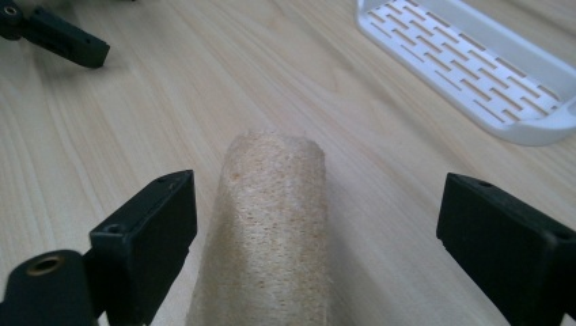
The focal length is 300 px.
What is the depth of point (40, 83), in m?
0.20
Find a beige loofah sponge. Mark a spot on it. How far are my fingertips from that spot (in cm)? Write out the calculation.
Where the fingertips would meet: at (310, 185), depth ≈ 11.2 cm
Beige loofah sponge: at (262, 277), depth ≈ 9.2 cm
Ahead = object depth - fingertip depth = 9.2 - 11.2 = -2.0 cm
Right of the fingertips ≈ -1.7 cm
Down from the fingertips ≈ 2.7 cm
Total distance = √(ahead² + right² + down²) = √((-2.0)² + (-1.7)² + 2.7²) = 3.8 cm
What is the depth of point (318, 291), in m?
0.10
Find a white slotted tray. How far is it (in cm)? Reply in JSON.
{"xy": [507, 83], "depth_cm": 19.1}
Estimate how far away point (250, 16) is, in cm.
23.3
